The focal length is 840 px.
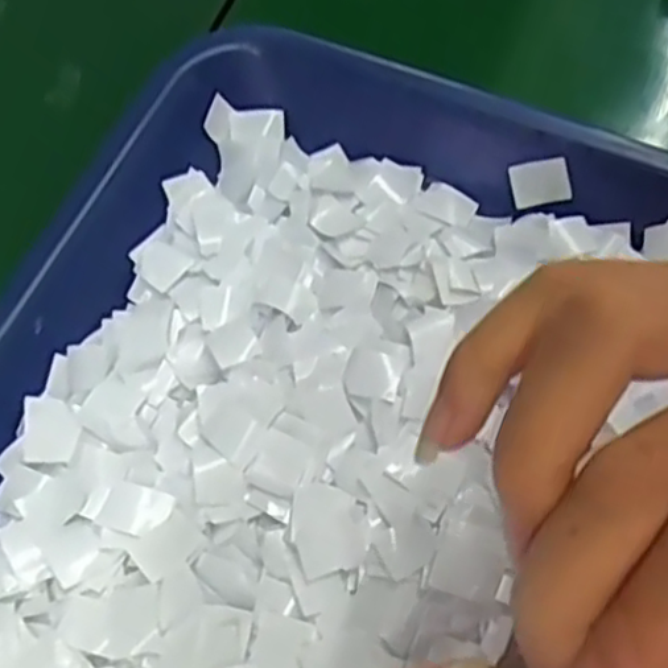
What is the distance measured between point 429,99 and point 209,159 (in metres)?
0.084

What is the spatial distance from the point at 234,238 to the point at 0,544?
0.124 m

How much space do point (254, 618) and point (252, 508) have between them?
35 millimetres

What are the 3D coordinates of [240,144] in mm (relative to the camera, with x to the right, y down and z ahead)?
(-34, -70, 323)

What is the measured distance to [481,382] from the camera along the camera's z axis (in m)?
0.168

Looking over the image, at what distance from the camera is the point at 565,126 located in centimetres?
29.5

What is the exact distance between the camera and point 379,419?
0.873 feet

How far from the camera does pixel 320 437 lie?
26.8 cm

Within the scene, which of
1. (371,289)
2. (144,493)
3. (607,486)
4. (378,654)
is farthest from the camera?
(371,289)

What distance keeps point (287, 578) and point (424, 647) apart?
4.6 cm

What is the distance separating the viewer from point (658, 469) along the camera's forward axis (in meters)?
0.131

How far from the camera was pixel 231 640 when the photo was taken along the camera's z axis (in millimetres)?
237

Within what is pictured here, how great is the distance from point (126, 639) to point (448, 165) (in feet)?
0.634

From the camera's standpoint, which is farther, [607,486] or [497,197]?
[497,197]

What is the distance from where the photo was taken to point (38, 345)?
0.272 meters

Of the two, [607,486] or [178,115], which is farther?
[178,115]

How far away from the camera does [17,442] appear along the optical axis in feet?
0.871

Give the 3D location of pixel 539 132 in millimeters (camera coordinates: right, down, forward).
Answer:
(72, -70, 296)

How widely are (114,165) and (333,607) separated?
0.162 meters

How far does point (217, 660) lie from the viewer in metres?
0.236

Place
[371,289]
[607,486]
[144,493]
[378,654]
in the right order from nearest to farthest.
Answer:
1. [607,486]
2. [378,654]
3. [144,493]
4. [371,289]

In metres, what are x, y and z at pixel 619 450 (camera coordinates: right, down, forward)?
(0.048, 0.019, 0.136)

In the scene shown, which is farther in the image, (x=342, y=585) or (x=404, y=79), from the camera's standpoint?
(x=404, y=79)
